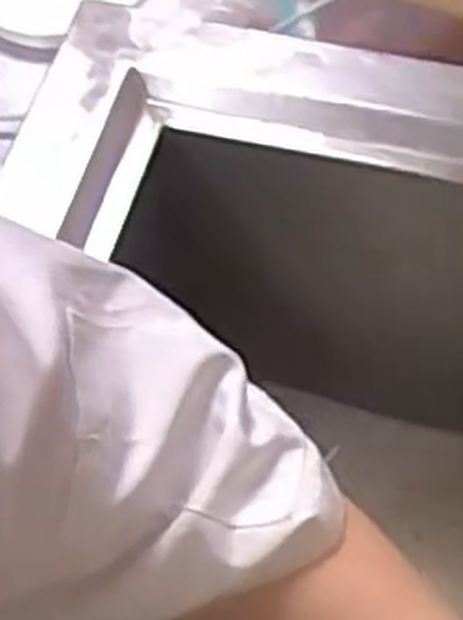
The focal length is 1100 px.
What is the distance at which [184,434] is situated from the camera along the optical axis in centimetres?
39.7

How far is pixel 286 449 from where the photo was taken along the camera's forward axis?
1.317 feet

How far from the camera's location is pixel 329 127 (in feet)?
2.35

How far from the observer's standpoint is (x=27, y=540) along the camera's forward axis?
338 millimetres

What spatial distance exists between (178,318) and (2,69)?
55.4cm

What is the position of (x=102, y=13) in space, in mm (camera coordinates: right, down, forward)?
(-90, -206, 768)

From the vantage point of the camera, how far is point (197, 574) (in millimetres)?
381

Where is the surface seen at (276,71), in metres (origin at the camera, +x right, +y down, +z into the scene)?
(0.030, -0.158, 0.730)

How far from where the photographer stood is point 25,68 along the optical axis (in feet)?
2.93

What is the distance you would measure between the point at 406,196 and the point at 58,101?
0.793 feet

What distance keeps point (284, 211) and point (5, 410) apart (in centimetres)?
47.5

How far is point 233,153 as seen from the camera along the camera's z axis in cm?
73.3

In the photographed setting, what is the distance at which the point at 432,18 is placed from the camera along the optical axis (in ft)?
2.76

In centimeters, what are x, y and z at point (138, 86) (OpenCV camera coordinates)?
(-6.2, -14.9, 73.5)

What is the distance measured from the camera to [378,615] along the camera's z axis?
1.235 ft

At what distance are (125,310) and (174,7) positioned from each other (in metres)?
0.41

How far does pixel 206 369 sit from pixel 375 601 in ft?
0.33
